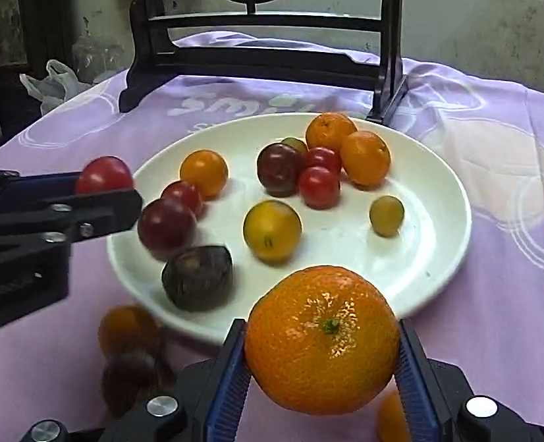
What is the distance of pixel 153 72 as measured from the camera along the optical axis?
0.55 metres

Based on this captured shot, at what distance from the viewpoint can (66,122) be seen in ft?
1.59

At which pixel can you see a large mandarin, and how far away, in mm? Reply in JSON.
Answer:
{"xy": [322, 339], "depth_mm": 97}

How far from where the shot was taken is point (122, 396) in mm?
181

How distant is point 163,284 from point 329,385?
0.535 feet

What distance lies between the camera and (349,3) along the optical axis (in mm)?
950

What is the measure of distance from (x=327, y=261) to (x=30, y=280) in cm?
20.2

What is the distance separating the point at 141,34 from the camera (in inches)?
19.98

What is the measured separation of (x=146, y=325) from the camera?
21.2cm

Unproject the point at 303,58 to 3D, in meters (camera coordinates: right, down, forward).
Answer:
(0.033, -0.190, 0.449)

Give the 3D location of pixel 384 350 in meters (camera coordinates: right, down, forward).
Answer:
(0.029, 0.034, 0.100)

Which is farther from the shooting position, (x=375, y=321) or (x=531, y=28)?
(x=531, y=28)

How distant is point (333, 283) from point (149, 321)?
0.470 feet

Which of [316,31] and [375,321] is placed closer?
[375,321]

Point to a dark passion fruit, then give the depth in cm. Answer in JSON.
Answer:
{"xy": [198, 278], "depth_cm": 23.2}

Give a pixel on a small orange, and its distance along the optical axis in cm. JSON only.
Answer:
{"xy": [128, 329], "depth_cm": 20.7}

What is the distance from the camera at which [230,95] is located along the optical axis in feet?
1.61

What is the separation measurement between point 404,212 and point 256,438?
0.17 meters

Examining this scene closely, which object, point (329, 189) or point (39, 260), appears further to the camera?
point (329, 189)

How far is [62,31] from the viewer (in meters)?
1.34

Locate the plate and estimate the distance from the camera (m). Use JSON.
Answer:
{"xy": [427, 253], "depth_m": 0.252}
